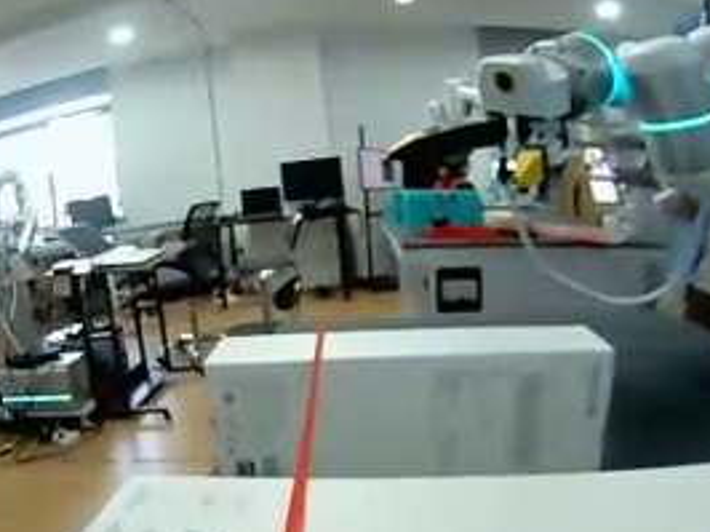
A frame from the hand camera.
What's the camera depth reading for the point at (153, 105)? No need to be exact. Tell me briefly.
5.4 metres.
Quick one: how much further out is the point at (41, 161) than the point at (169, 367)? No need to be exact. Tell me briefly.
It's 2.4 metres farther away.
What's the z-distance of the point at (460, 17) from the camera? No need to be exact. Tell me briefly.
4.9 metres or so.
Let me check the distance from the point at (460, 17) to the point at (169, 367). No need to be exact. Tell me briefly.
approx 4.0 metres
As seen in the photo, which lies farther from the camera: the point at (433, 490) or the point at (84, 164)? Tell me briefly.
The point at (84, 164) is the more distant one.
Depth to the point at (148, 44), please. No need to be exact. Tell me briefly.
4.8 metres, roughly.
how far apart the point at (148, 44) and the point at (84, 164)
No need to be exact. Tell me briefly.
It's about 1.5 metres.
